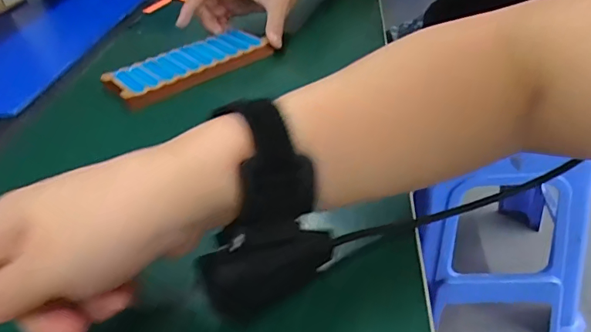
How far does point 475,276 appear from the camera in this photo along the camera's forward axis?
96.2 cm

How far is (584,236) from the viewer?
35.85 inches

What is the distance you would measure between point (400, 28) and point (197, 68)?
76.8cm

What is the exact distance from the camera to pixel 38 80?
0.810 meters

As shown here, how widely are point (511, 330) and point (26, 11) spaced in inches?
47.90

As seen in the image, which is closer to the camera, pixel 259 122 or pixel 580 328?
pixel 259 122

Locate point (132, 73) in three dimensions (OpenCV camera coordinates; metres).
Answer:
(-0.173, -0.098, 0.501)

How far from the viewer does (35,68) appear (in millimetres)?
817

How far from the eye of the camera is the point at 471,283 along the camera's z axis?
96.3 cm

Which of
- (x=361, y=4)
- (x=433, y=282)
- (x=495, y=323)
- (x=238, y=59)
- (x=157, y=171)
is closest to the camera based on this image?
(x=157, y=171)

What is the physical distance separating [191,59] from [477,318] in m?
0.920

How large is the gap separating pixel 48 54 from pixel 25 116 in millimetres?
422

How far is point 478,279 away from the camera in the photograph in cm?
96.2

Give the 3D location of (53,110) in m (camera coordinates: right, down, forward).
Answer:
(-0.245, -0.057, 0.478)

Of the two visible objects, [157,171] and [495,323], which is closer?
[157,171]

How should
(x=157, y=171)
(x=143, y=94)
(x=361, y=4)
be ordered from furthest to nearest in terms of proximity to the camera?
(x=361, y=4), (x=143, y=94), (x=157, y=171)

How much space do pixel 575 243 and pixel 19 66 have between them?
1.087 meters

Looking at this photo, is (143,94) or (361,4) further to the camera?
(361,4)

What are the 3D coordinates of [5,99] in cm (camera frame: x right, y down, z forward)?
(-48.2, -11.1, 78.6)

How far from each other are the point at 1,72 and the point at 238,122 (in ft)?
2.552

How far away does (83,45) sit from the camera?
33.12 inches

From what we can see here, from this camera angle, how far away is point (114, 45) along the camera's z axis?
60.4 cm

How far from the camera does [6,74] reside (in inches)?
31.65
